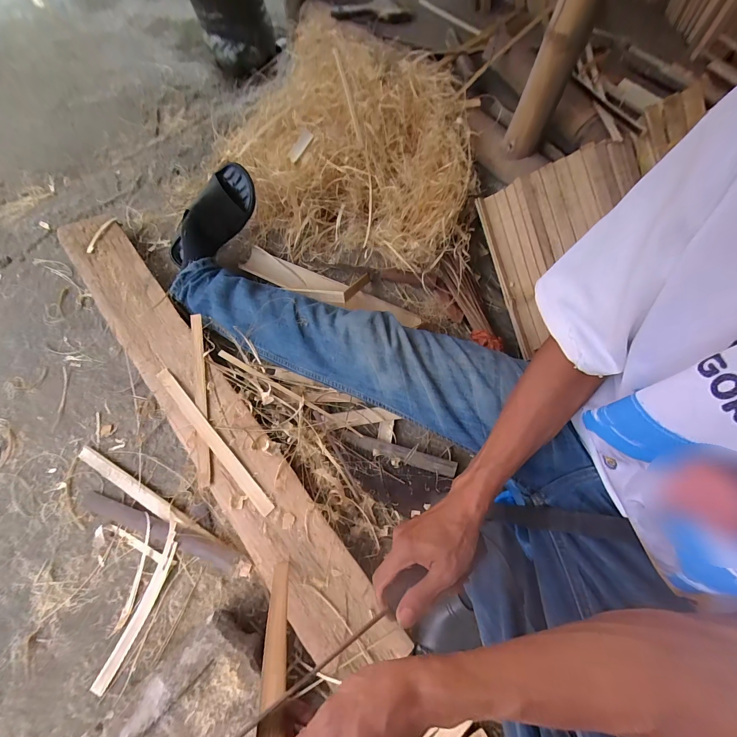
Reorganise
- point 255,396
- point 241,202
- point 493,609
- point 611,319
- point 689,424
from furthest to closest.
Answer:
1. point 241,202
2. point 255,396
3. point 493,609
4. point 611,319
5. point 689,424

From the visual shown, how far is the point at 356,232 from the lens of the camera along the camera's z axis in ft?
2.434

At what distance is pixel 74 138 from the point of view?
99.3 cm

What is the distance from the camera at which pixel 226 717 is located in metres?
0.417

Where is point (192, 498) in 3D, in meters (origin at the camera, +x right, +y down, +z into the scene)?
(-0.323, 0.238, 0.589)

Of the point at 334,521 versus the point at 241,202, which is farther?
the point at 241,202

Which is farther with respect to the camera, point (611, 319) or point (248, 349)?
point (248, 349)

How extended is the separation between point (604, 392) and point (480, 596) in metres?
0.321

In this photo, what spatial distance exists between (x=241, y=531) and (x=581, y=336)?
564mm

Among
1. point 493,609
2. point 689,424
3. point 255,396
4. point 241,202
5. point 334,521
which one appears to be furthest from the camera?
point 241,202

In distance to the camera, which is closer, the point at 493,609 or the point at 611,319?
the point at 611,319

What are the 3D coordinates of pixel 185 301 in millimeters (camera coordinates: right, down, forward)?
(-387, -142, 680)

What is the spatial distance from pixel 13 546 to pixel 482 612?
0.780m

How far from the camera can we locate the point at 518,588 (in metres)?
0.423

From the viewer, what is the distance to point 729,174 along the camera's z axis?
0.174 metres

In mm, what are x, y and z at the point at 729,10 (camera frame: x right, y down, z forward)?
(777, -770, 692)

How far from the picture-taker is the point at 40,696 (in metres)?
0.491

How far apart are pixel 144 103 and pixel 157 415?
1041 mm

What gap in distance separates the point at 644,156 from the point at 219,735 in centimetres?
107.9

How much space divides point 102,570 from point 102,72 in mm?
1478

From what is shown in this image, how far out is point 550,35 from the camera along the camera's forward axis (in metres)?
0.503

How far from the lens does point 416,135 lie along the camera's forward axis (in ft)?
2.234

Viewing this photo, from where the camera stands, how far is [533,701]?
0.764 feet
